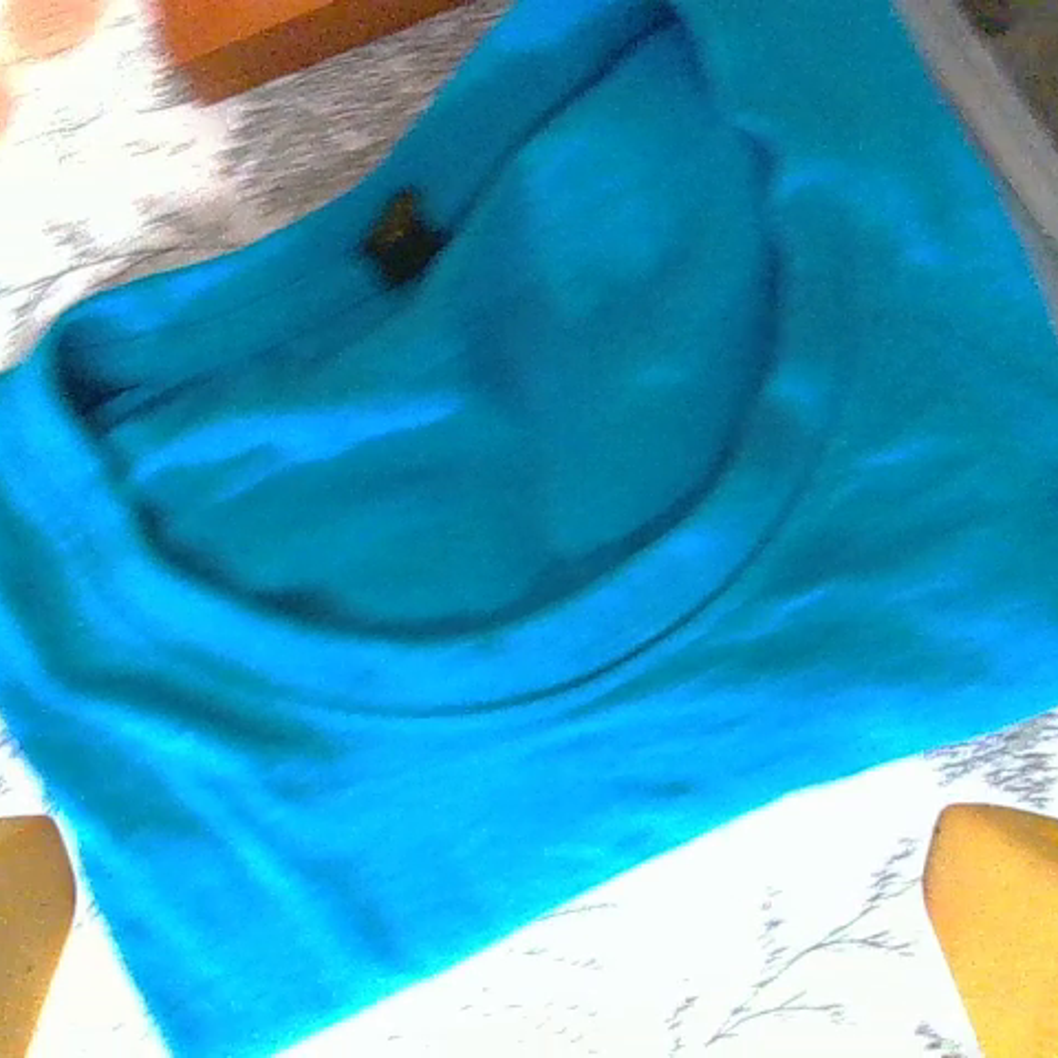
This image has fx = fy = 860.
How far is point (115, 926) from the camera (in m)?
0.179
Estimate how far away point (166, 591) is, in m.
0.173
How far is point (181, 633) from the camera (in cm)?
17.3
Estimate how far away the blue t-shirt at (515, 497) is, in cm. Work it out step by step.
Actual span ≈ 23.0 cm
Edges: (20, 749), (1018, 242)
Apparent span = √((1018 − 20)² + (749 − 242)²) = 1119 px
Depth = focal length × actual span / apparent span = 860 × 23.0 / 1119 = 17.7 cm
